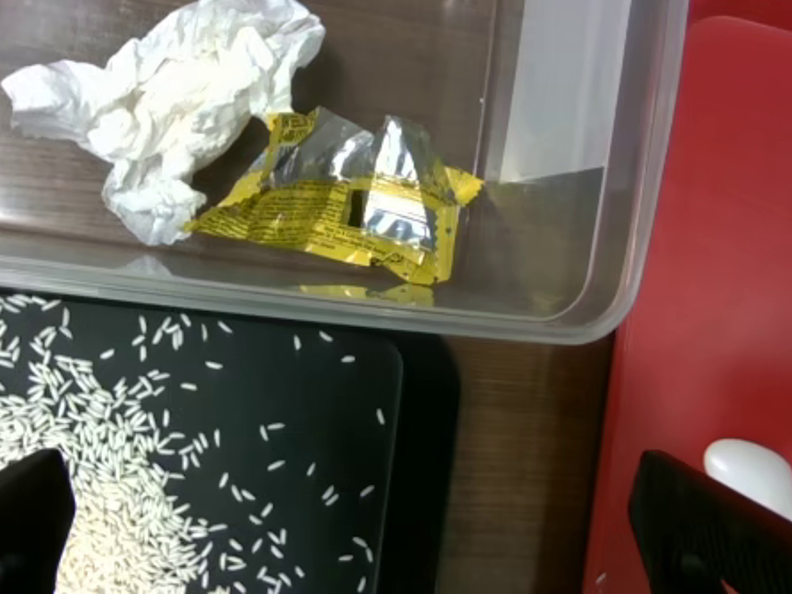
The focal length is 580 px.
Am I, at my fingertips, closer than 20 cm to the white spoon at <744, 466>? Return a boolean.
false
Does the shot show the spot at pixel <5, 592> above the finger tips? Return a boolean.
false
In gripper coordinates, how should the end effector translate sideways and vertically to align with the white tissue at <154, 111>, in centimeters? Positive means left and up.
(6.7, 3.6)
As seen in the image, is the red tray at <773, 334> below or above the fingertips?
above
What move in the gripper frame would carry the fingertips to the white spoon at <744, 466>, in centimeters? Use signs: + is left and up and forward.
(-18.3, -12.8, 13.3)
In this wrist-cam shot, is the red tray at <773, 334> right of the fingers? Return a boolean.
true
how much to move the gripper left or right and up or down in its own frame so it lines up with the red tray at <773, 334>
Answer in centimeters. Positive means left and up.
(-20.4, -7.7)
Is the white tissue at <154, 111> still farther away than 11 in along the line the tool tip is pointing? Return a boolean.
false
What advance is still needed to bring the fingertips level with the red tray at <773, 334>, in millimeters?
168
